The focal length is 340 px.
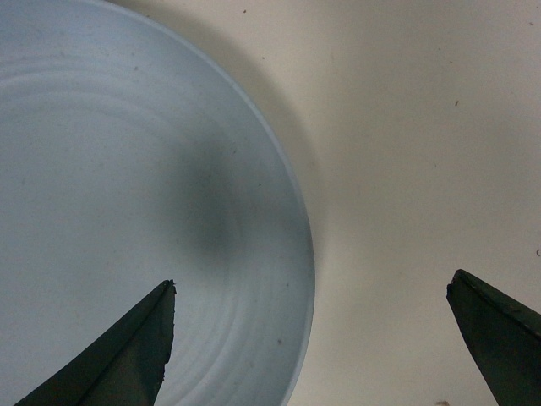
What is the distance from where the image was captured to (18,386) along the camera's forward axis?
15.2cm

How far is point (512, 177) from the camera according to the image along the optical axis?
0.541 ft

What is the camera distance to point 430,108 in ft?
0.54

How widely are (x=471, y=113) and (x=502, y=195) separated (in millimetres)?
43

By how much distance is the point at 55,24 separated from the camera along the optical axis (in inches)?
5.27

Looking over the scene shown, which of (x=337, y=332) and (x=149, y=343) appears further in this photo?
(x=337, y=332)

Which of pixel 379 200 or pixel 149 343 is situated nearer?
pixel 149 343

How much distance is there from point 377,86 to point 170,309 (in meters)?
0.14

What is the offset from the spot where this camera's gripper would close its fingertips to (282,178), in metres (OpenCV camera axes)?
(-0.003, -0.034, 0.038)

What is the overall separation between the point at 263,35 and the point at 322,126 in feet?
0.17

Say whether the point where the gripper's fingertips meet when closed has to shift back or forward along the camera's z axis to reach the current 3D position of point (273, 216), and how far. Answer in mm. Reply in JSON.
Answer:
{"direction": "forward", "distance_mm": 45}

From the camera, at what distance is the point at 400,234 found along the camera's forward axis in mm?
163

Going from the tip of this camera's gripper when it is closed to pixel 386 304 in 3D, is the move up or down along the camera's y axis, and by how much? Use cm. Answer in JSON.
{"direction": "down", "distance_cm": 2.5}

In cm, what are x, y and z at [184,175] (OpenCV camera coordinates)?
(-3.9, -1.4, 15.3)

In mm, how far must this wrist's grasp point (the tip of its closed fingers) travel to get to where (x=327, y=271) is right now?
65

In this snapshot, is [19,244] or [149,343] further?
[19,244]

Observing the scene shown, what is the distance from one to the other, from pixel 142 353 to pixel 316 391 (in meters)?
0.11

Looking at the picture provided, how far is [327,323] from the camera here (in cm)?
16.2

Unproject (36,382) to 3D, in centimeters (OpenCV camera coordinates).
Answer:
(-10.7, 8.0, 15.2)

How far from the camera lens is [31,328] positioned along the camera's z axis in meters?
0.15

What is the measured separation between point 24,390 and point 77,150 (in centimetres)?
11.1

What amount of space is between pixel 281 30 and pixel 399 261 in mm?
125

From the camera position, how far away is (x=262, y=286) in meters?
0.15

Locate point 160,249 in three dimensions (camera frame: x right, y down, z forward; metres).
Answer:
(-0.051, 0.019, 0.154)

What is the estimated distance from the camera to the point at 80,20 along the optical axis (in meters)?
0.13
